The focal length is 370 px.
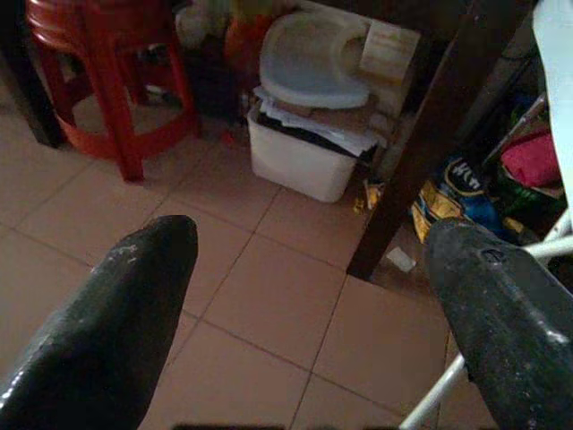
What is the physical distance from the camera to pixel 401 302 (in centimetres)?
90.6

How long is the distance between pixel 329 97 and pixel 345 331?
0.575 metres

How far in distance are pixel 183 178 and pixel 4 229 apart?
0.470 m

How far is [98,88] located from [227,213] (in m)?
0.438

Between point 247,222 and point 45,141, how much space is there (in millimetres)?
668

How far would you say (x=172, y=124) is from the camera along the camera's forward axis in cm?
101.9

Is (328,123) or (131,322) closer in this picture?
(131,322)

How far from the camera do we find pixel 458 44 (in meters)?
0.464

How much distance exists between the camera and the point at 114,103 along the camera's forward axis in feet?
2.860

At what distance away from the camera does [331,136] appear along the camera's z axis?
35.28 inches

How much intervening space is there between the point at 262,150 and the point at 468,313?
3.154 feet

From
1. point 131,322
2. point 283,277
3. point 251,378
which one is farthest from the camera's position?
point 283,277

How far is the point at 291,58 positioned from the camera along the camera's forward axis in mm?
1020

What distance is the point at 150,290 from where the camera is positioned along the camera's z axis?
0.070 m

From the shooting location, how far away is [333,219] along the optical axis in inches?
40.96

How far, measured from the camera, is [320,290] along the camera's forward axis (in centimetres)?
90.5

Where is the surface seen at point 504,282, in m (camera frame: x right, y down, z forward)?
(0.041, 0.013, 0.070)

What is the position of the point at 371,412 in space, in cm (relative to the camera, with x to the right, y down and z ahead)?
(16.5, 41.0, 75.5)

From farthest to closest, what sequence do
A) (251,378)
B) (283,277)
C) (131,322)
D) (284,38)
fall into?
(284,38), (283,277), (251,378), (131,322)

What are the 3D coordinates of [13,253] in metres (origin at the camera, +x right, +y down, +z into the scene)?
(-0.685, 0.094, 0.893)

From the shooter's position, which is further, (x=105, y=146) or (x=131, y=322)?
(x=105, y=146)

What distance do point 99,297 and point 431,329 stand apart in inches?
36.46

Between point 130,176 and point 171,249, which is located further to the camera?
point 130,176
